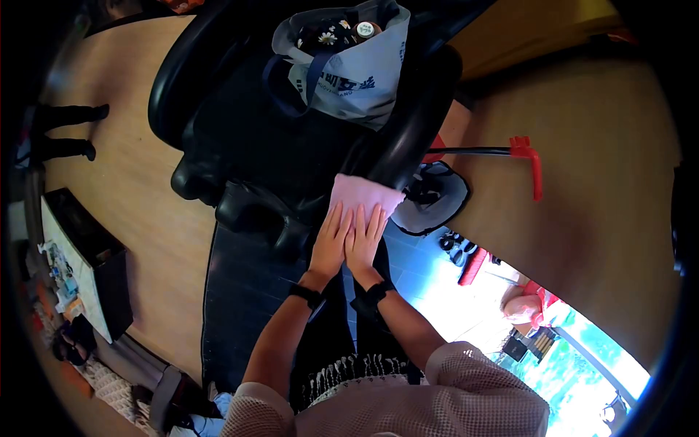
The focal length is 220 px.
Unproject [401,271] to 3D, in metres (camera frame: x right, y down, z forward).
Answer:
(0.295, 0.294, 1.212)

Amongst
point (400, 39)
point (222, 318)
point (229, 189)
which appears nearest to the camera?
point (400, 39)

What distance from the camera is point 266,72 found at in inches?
12.90

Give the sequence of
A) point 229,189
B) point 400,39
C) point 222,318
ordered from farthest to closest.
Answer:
point 222,318 → point 229,189 → point 400,39

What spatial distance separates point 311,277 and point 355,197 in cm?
18.5

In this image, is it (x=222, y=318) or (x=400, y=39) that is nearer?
(x=400, y=39)

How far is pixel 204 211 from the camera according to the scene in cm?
103.2

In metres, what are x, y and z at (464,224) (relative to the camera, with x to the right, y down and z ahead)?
(0.493, 0.023, 0.867)

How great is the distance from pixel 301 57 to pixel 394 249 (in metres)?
0.985

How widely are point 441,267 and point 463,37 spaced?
1254mm

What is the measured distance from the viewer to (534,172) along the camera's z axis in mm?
343

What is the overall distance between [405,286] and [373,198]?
984mm

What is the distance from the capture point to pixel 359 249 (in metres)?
0.476

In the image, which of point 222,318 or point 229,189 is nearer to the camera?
point 229,189

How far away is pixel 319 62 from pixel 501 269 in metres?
1.710

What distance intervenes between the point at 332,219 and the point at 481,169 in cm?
89.1

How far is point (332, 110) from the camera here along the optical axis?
1.492 feet

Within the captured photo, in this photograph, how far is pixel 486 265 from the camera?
1.317 meters

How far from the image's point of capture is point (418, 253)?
1.205 metres

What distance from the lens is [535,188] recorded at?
1.167ft

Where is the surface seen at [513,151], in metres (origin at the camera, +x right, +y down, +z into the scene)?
(0.372, -0.152, 0.386)

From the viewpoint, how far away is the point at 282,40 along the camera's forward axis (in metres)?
0.354
